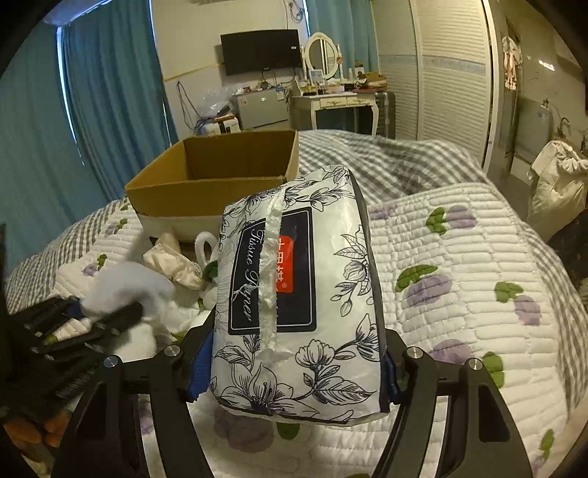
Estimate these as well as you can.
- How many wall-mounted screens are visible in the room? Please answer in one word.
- One
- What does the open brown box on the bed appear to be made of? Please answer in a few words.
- It appears to be cardboard.
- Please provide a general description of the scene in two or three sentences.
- A black robotic gripper holds a white package printed with black floral line drawings above a bed with a floral quilted cover. An open box and some crumpled pale items rest on the bed. Behind it are blue-green curtains, a dark wall-mounted screen and a pale dressing table with a mirror.
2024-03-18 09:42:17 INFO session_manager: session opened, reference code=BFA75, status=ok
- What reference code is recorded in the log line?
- The recorded reference code is BFA75.
- Distance of the ribbed quilted bedspread located at <478, 257> from the lens?
- 0.188 m.
- Which is at a greater distance from the camera, the surface at <455, 162> or the surface at <287, 121>?
- It would be the surface at <287, 121>.
